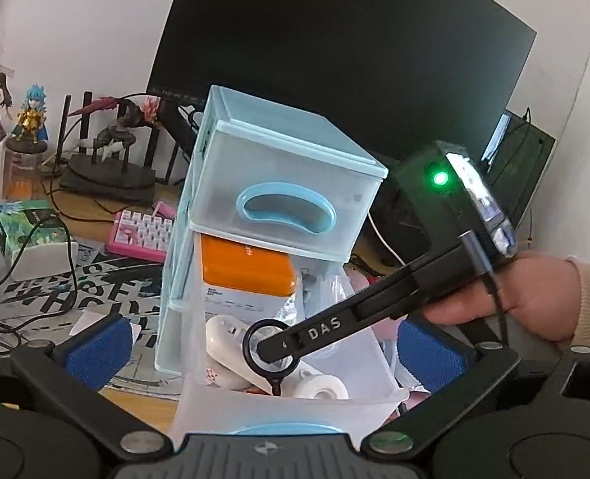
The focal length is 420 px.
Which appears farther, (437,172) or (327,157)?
(327,157)

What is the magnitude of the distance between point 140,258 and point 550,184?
1164 millimetres

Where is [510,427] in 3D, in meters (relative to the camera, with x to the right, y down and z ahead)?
(0.038, 0.033, 0.061)

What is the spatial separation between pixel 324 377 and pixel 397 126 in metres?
0.462

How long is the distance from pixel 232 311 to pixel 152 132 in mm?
615

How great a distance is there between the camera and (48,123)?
791 millimetres

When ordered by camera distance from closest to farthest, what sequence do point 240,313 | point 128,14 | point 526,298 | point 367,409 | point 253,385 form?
point 526,298
point 367,409
point 253,385
point 240,313
point 128,14

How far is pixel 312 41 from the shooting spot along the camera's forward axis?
55.6 cm

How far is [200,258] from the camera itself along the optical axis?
0.343 meters

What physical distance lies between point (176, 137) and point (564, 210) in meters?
1.077

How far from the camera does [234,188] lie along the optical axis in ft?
1.167

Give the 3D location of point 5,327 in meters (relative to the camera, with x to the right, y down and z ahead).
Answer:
(-0.325, 0.105, 0.384)

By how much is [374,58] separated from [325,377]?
47.4 centimetres

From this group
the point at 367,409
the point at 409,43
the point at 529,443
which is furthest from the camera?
the point at 409,43

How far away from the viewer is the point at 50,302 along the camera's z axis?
45.8cm

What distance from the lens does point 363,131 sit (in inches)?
25.60

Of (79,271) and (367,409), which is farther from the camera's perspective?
(79,271)

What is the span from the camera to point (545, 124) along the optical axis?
1.060m

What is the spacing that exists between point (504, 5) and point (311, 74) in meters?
0.697

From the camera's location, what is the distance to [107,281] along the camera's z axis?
0.542 m

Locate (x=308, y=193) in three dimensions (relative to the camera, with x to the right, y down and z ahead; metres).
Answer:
(0.012, -0.040, 0.366)

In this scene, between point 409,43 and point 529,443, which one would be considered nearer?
point 529,443

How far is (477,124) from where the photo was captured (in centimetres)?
68.3
